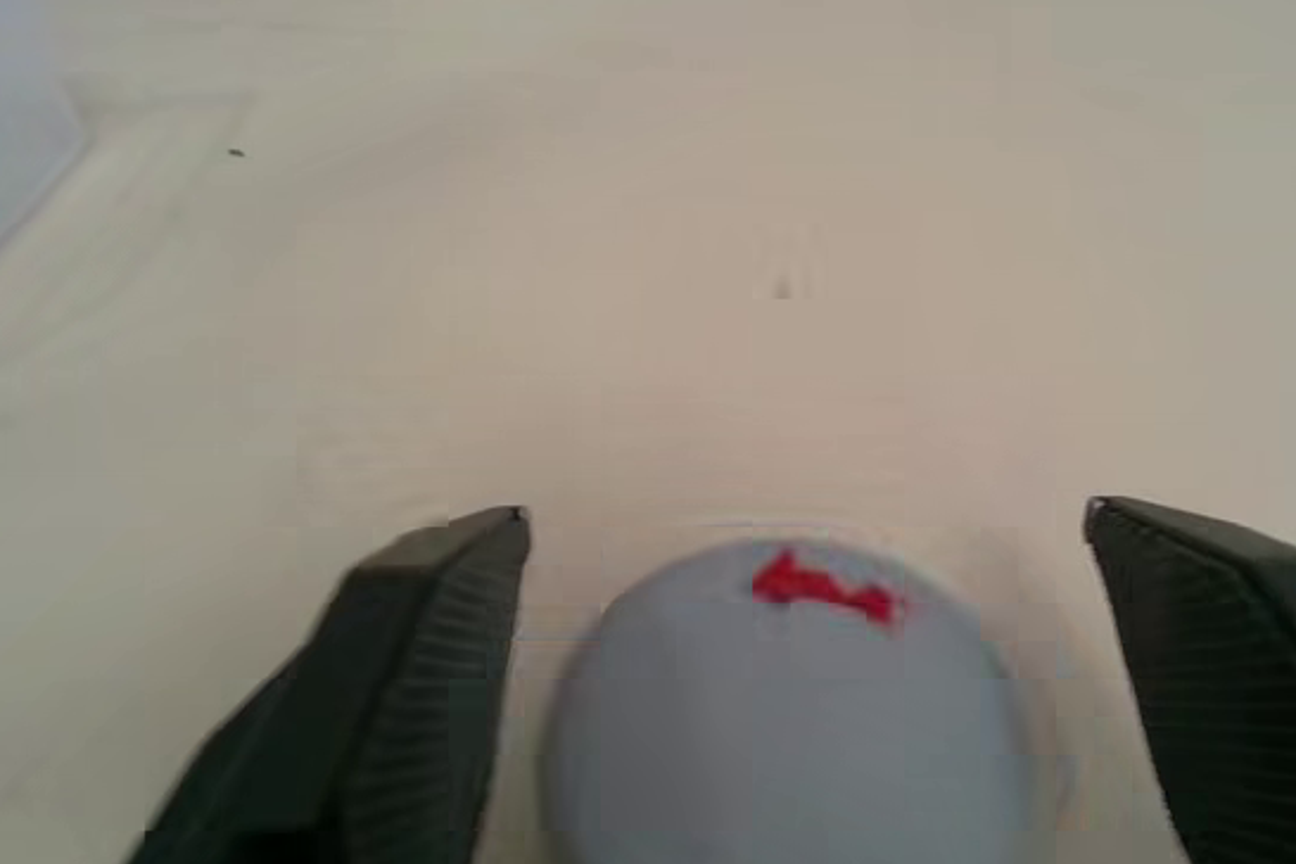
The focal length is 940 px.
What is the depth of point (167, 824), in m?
0.060
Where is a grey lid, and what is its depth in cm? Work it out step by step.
Pixel: (791, 774)
Edges: (542, 804), (1031, 755)
Size in pixels = sqrt((1031 - 542)^2 + (804 - 755)^2) = 491 px
Physical size ≈ 4.8 cm
Distance = focal length * physical size / size in pixels = 940 * 4.8 / 491 = 9.2 cm
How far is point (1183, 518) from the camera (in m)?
0.087
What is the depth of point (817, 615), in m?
0.095
